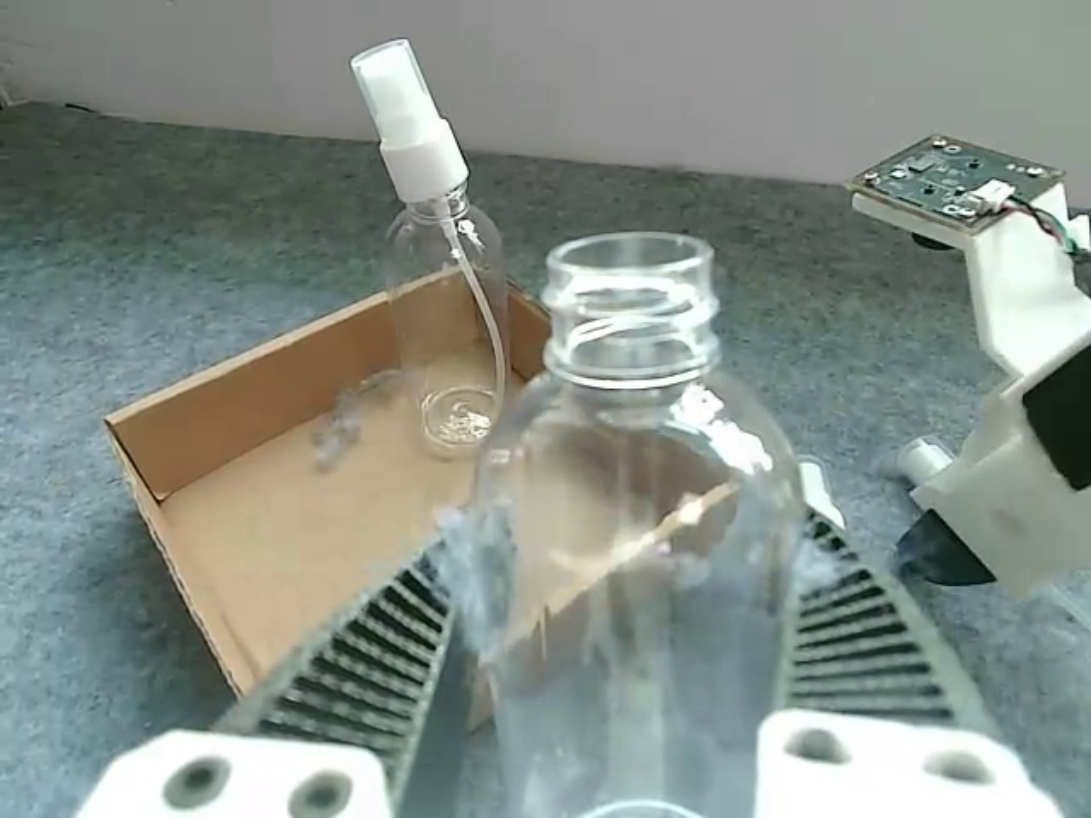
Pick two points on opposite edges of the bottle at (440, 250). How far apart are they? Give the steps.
Real span ≈ 14.6 cm
Endpoints: (409, 47), (472, 451)
Span in pixels = √((472 − 409)² + (451 − 47)²) = 409 px
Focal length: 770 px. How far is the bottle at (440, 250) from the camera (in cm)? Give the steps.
Distance from the camera = focal length × real span ÷ span in pixels = 770 × 14.6 ÷ 409 = 27.5 cm
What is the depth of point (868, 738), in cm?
7.7
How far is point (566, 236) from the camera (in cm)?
41.1
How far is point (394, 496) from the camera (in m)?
0.287
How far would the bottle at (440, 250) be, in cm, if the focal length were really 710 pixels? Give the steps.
Distance from the camera = focal length × real span ÷ span in pixels = 710 × 14.6 ÷ 409 = 25.3 cm
